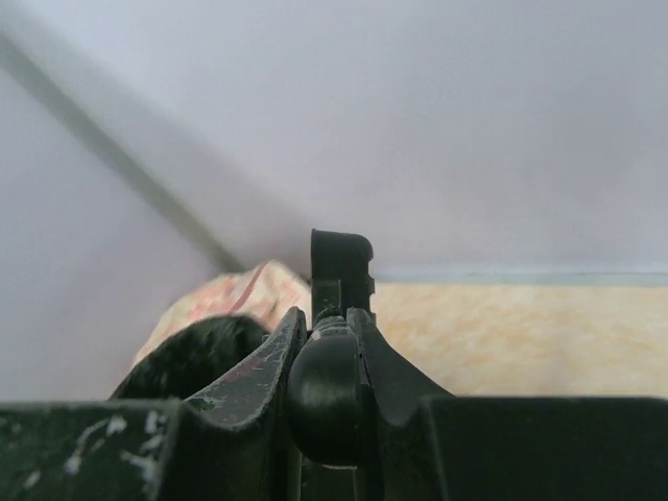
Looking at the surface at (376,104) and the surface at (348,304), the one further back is the surface at (376,104).
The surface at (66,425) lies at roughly 3.3 centimeters from the camera.
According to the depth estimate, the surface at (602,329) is 52.6 centimeters from the camera.
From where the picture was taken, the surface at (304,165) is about 67.6 centimeters away.
